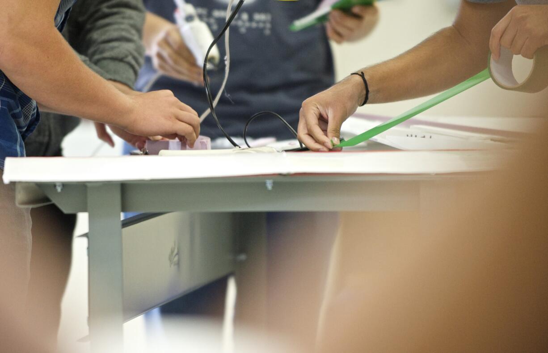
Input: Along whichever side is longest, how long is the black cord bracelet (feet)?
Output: 0.2 ft
